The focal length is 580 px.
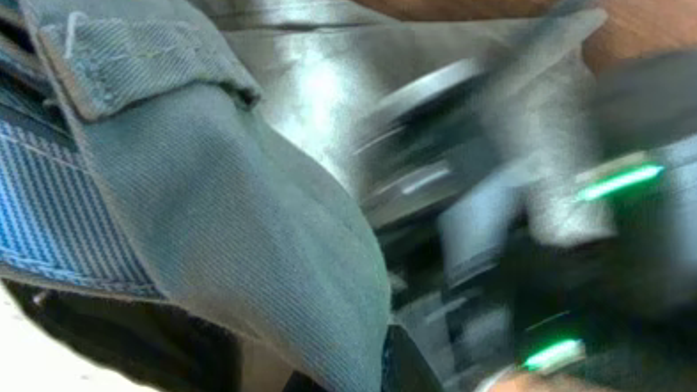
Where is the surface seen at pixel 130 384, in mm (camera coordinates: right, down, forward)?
(-110, 95, 302)

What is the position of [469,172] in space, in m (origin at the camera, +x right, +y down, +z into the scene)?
(0.044, -0.009, 0.210)

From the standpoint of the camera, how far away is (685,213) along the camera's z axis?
0.474 ft

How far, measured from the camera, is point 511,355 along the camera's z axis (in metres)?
0.221

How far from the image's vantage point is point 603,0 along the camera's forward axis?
409 millimetres

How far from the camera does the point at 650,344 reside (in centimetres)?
18.0

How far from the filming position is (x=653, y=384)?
0.611 feet

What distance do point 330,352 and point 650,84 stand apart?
0.122 metres

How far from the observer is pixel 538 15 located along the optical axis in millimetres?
383

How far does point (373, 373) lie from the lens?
0.257 ft

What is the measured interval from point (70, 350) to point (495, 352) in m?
0.201

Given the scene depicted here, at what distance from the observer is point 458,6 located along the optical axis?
14.00 inches

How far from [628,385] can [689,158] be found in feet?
0.302

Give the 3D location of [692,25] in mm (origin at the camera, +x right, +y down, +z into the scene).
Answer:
(284, -140, 456)

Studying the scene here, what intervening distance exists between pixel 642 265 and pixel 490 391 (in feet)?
0.886

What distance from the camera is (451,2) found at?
353 mm

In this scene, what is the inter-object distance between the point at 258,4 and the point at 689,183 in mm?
231
